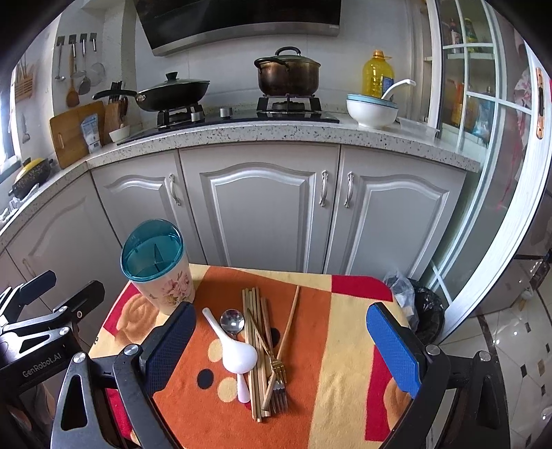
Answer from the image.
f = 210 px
Between the surface at (151, 240) and the surface at (250, 272), the one lying at greater depth is the surface at (250, 272).
Between the cloth at (345, 345) and the surface at (417, 245), the one lying at greater depth is the surface at (417, 245).
Between the surface at (112, 322) and the surface at (193, 226), the one lying at greater depth is the surface at (193, 226).
Between the surface at (193, 384) and the surface at (315, 327), the one lying at greater depth is the surface at (315, 327).
